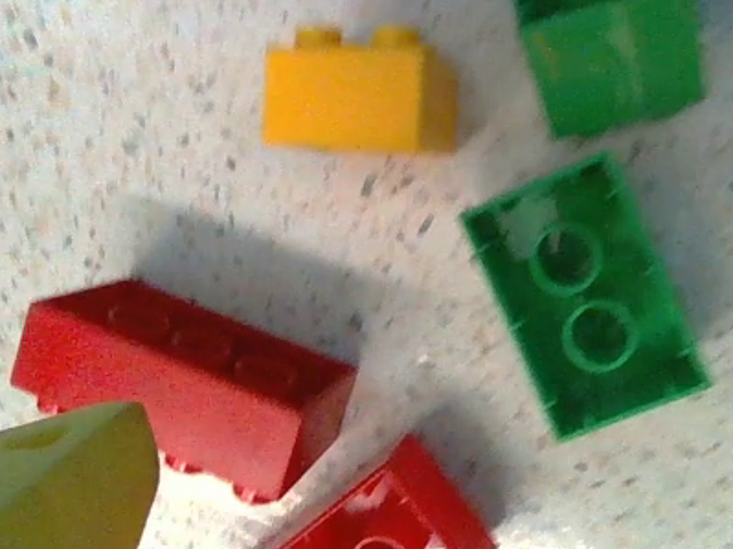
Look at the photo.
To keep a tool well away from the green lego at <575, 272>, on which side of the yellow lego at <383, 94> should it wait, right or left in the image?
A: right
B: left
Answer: B: left
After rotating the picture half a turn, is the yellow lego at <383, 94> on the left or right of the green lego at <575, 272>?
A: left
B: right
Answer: B: right
